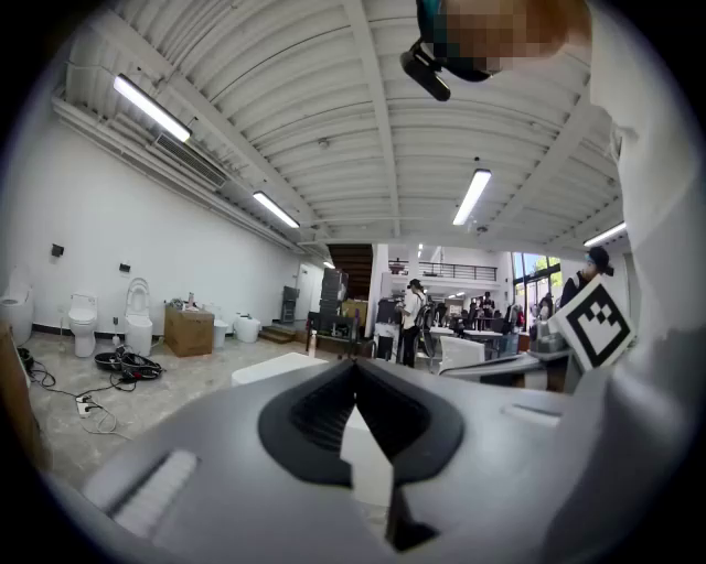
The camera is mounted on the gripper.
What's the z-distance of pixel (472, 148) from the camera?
Around 1.276 metres.
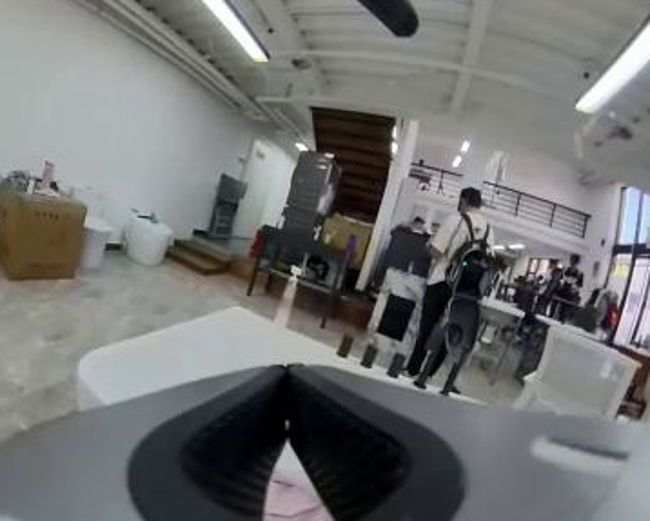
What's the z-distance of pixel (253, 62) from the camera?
Around 2.913 metres.
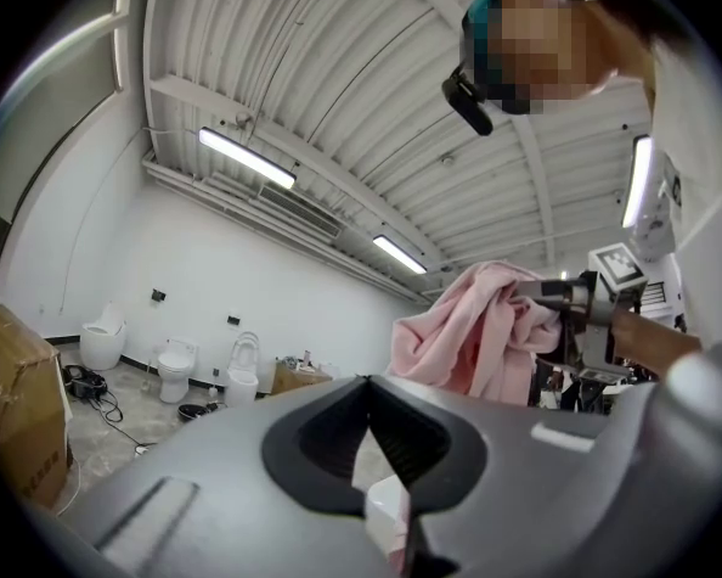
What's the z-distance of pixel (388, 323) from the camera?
Around 4.145 metres.
